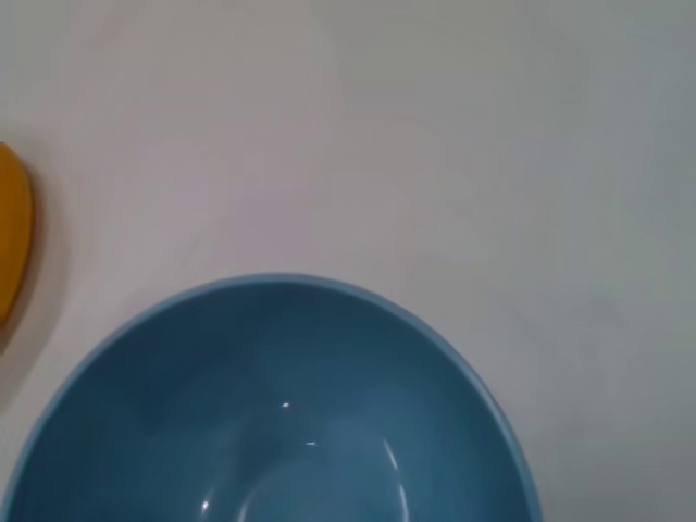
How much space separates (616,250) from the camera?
249 mm

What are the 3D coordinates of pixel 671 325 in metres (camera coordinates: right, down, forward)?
(0.113, 0.023, 0.238)

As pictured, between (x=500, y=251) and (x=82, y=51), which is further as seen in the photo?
(x=82, y=51)

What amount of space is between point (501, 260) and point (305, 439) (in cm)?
10.1

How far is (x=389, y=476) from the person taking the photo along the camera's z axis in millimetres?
233

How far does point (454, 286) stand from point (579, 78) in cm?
10.3

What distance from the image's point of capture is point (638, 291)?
0.796ft

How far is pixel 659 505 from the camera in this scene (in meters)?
0.22

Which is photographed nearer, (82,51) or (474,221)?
(474,221)

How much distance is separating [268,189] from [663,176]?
0.517 feet

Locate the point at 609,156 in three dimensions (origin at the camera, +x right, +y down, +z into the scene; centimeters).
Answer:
(10.0, -4.2, 26.2)

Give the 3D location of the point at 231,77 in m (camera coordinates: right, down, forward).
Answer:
(-0.056, -0.083, 0.298)

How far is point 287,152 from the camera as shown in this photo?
0.28m

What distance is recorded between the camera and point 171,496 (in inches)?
9.15

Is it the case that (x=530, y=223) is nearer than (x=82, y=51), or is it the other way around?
(x=530, y=223)

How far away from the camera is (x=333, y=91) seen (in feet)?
0.94

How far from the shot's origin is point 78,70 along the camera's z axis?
31.6cm

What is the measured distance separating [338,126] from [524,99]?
78 millimetres

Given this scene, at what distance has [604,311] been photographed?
0.793 ft

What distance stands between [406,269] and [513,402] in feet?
0.21

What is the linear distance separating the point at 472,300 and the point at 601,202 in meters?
0.06
